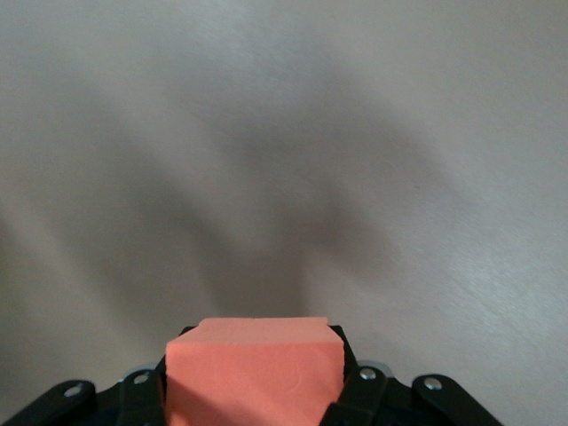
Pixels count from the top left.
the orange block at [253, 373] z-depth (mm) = 116
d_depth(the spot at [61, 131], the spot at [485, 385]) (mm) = 73
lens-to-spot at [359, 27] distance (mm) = 211
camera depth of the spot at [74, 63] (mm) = 272
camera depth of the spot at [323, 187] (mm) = 226
